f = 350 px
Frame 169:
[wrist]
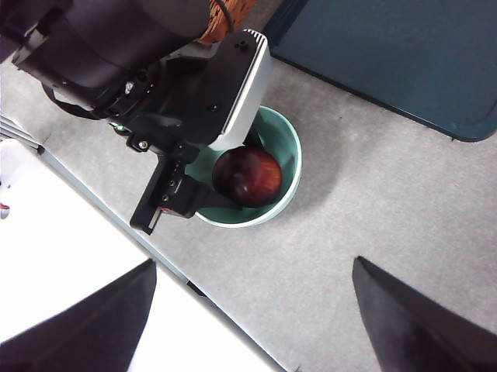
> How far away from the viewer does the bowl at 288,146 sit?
The bowl at 288,146 sits about 33 cm away.
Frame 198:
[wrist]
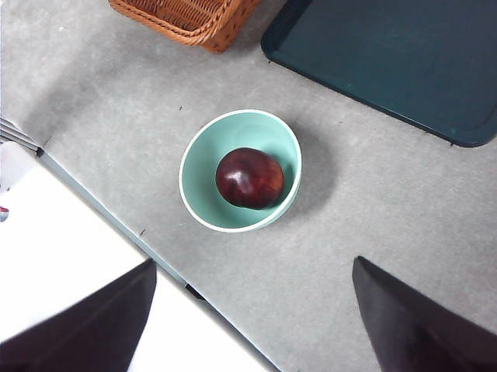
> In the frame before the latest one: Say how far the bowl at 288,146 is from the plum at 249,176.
Close to 5 cm.
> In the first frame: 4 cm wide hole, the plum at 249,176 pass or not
no
